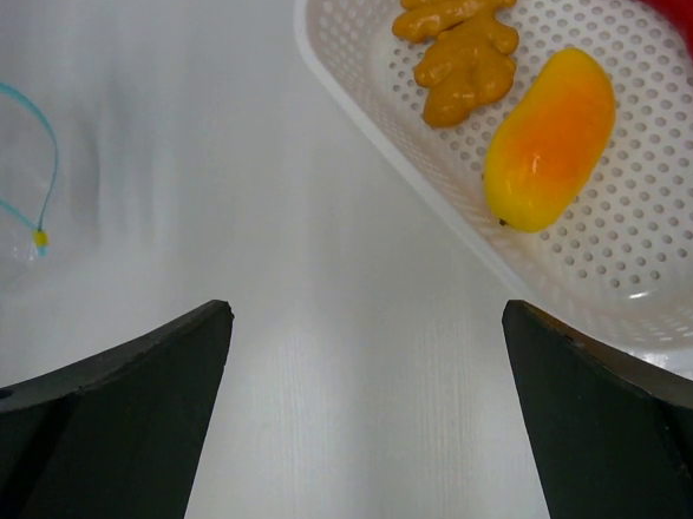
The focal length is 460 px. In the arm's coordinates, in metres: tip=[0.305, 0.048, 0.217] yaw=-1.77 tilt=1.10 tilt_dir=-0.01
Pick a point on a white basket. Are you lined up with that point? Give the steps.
White basket: at (646, 263)
Spot straight below the gripper: (465, 325)
Error right in the picture ≈ 0.120 m
Error up in the picture ≈ 0.038 m
Picture right, in the arm's axes = (cos(yaw), sin(yaw)) = (cos(-1.77), sin(-1.77)) = (-0.198, -0.980)
Picture up, in the arm's axes = (-sin(yaw), cos(yaw)) = (0.980, -0.198)
Move = error right × picture right + error up × picture up = 0.120 × (-0.198, -0.980) + 0.038 × (0.980, -0.198) = (0.013, -0.125) m
Goal = tip + move = (0.305, 0.048) + (0.013, -0.125) = (0.318, -0.077) m
Length of the move = √(0.013² + (-0.125)²) = 0.126 m
Lined up (within 0.02 m)? 0.126 ≥ 0.02, so no
